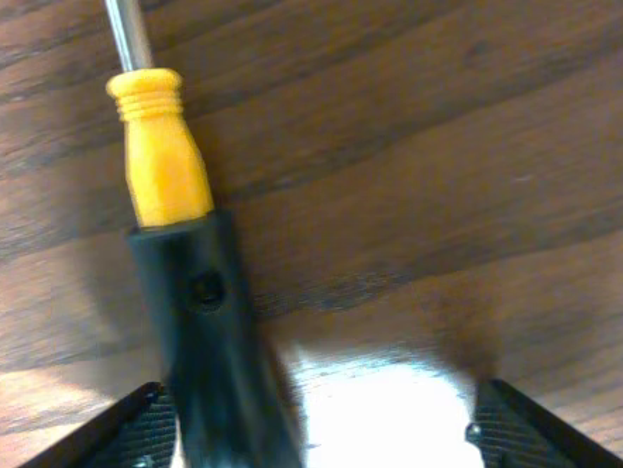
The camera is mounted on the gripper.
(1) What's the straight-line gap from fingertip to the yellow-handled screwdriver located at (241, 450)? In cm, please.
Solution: 1.9 centimeters.
